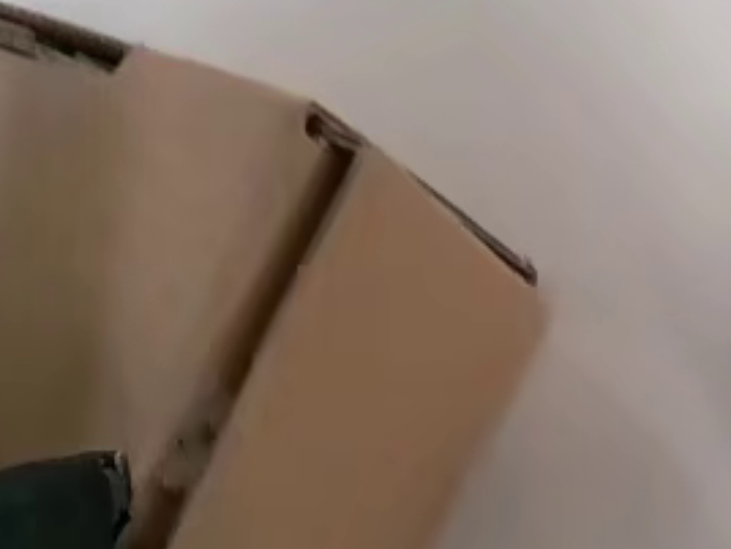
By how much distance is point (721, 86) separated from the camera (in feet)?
0.510

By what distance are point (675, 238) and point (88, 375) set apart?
8.4cm

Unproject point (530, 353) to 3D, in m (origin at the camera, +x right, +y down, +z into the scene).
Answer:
(0.024, 0.012, 0.157)

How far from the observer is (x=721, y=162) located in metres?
0.152

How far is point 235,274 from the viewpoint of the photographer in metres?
0.109

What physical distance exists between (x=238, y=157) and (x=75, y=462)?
3.6 cm

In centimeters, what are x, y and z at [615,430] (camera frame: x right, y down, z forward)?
(3.6, 2.2, 15.0)

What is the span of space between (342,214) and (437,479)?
5.3cm

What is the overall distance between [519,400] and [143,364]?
0.218 ft

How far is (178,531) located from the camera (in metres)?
0.107

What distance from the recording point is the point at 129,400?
0.365ft

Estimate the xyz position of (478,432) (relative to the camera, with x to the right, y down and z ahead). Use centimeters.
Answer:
(1.6, 2.3, 15.4)

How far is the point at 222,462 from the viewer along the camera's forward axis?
110 mm

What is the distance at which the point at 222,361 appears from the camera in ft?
0.356

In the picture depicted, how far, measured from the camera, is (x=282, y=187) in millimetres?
109

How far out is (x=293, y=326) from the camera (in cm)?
11.2

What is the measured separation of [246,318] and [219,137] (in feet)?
0.063
